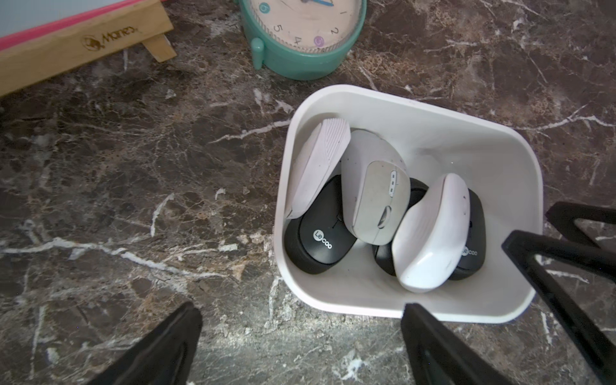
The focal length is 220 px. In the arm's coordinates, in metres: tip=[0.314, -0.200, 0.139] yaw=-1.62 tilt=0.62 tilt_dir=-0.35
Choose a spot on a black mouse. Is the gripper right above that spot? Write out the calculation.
Black mouse: pixel (320, 233)
Going straight down, the gripper lands at: (284, 279)
Error right in the picture ≈ 0.037 m
Error up in the picture ≈ 0.027 m
Picture right, in the arm's axes = (cos(yaw), sin(yaw)) = (cos(-1.62), sin(-1.62)) = (-0.049, -0.999)
Picture up, in the arm's axes = (-sin(yaw), cos(yaw)) = (0.999, -0.049)
Move = error right × picture right + error up × picture up = 0.037 × (-0.049, -0.999) + 0.027 × (0.999, -0.049) = (0.025, -0.038) m
Target = tip + move = (0.314, -0.200) + (0.025, -0.038) = (0.339, -0.238) m
Length of the move = √(0.025² + (-0.038)²) = 0.045 m
Lined up (within 0.02 m)? 0.045 ≥ 0.02, so no
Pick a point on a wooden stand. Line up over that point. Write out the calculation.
Wooden stand: pixel (84, 44)
Going straight down, the gripper lands at: (284, 279)
Error right in the picture ≈ -0.141 m
Error up in the picture ≈ 0.153 m
Picture right, in the arm's axes = (cos(yaw), sin(yaw)) = (cos(-1.62), sin(-1.62)) = (-0.049, -0.999)
Picture up, in the arm's axes = (-sin(yaw), cos(yaw)) = (0.999, -0.049)
Move = error right × picture right + error up × picture up = -0.141 × (-0.049, -0.999) + 0.153 × (0.999, -0.049) = (0.160, 0.133) m
Target = tip + move = (0.314, -0.200) + (0.160, 0.133) = (0.474, -0.067) m
Length of the move = √(0.160² + 0.133²) = 0.208 m
Lined up before moving (within 0.02 m)? 0.208 ≥ 0.02, so no
